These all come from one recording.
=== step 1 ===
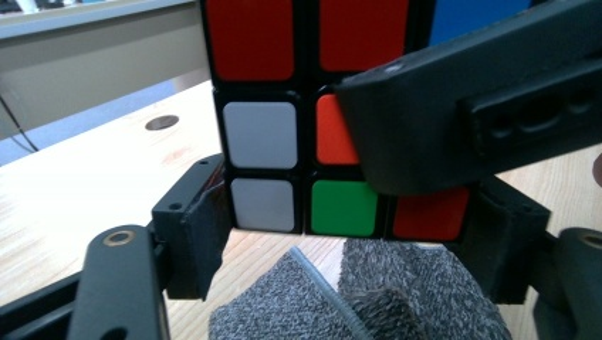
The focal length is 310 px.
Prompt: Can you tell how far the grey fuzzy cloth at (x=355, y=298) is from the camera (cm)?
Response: 19.7

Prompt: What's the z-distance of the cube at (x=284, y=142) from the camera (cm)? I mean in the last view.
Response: 7.4

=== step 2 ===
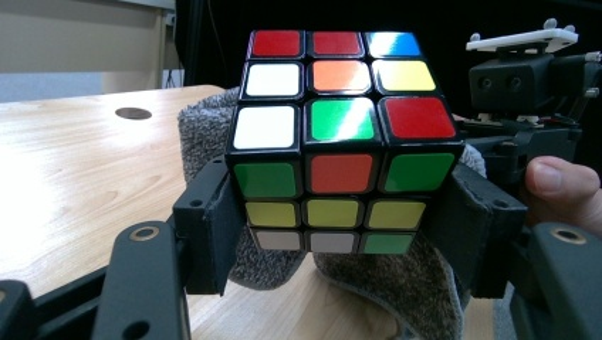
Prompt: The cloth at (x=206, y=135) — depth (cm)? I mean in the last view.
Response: 16.2

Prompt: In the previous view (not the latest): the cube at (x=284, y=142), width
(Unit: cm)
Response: 1.7

